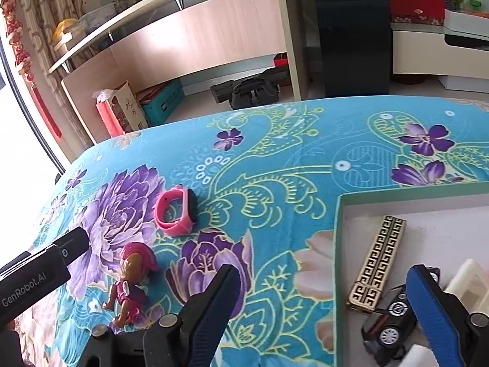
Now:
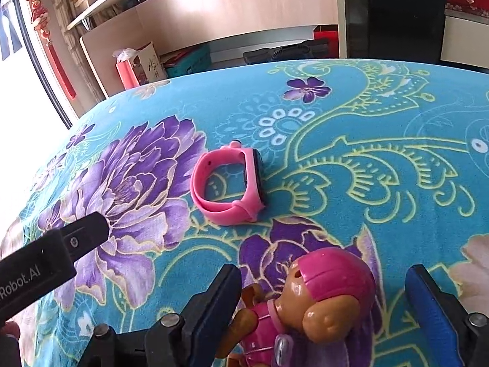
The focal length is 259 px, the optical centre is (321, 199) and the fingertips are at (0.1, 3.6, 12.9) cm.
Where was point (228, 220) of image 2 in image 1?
[174, 233]
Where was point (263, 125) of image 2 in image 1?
[198, 170]
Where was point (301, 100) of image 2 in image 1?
[223, 148]
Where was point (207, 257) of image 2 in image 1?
[165, 255]
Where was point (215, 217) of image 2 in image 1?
[167, 231]
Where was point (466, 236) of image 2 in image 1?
[312, 232]
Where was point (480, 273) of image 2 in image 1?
[317, 255]
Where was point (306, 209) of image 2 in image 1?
[217, 222]
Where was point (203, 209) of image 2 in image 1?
[161, 227]
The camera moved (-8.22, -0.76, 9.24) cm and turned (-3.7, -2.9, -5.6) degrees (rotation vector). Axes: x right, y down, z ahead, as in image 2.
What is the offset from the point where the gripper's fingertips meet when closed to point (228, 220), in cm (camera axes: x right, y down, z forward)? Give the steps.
Same point in image 1: (174, 233)
Lens distortion: too large to triangulate
Estimated depth ≈ 14.1 cm
Right of the camera ≈ -5.3 cm
Down from the camera ≈ 1.2 cm
Offset = (right, down, depth) − fingertips = (-5.3, 1.2, 14.1) − (0.1, 3.6, 12.9) = (-5.4, -2.4, 1.2) cm
If I closed now, would that point be between the fingertips? no
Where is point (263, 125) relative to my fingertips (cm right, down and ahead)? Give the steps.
Same point in image 1: (198, 170)
Lens distortion: too large to triangulate
Estimated depth ≈ 20.0 cm
Right of the camera ≈ -4.7 cm
Down from the camera ≈ -6.1 cm
Offset = (right, down, depth) − fingertips = (-4.7, -6.1, 20.0) − (0.1, 3.6, 12.9) = (-4.8, -9.7, 7.1) cm
If I closed now, would that point be between the fingertips? no
